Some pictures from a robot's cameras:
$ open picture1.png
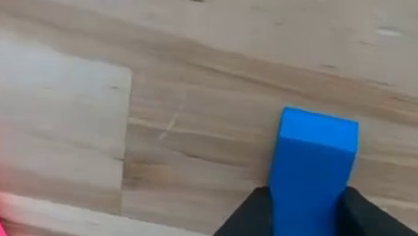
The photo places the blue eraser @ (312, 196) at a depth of 9.3 centimetres.
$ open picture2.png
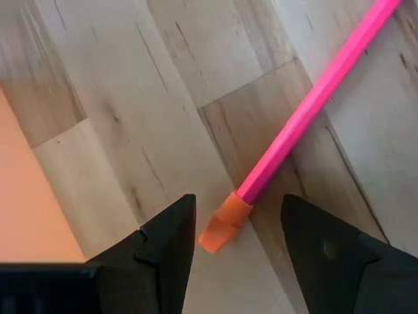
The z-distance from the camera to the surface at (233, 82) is 10.6 centimetres.
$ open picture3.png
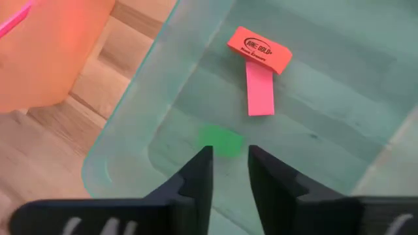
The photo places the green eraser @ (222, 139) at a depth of 18.9 centimetres.
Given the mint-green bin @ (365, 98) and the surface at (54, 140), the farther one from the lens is the surface at (54, 140).
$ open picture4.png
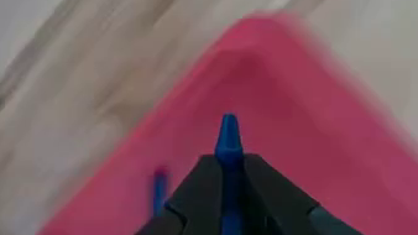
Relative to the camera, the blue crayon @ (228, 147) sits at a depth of 10.0 centimetres.
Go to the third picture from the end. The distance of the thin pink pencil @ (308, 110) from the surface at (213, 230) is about 5.4 centimetres.
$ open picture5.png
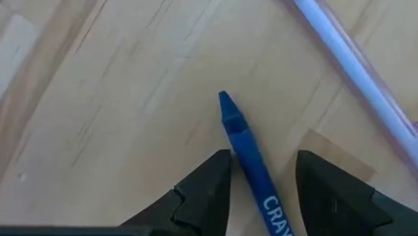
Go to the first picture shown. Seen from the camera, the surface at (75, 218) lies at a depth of 11.1 centimetres.
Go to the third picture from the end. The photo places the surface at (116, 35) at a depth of 20.4 centimetres.
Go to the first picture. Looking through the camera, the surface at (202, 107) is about 9.7 centimetres away.
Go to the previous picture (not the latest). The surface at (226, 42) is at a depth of 21.1 centimetres.
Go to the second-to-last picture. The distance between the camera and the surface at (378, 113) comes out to 22.8 centimetres.
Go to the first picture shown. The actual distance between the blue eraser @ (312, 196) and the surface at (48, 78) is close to 7.0 centimetres.
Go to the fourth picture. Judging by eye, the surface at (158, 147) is 21.8 centimetres from the camera.
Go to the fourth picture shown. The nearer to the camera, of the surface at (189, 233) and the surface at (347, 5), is the surface at (189, 233).
